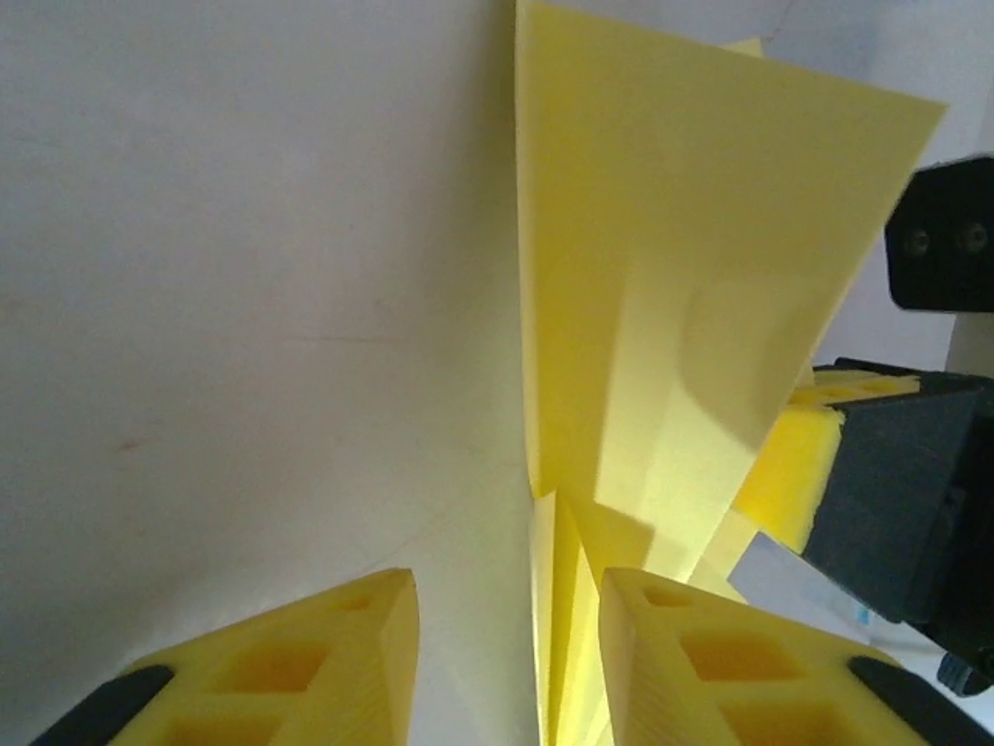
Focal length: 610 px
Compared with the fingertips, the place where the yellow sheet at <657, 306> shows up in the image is higher.
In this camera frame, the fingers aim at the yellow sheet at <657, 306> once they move up.
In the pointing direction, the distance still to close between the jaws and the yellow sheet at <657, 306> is 38 mm.
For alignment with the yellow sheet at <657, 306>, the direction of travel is right.
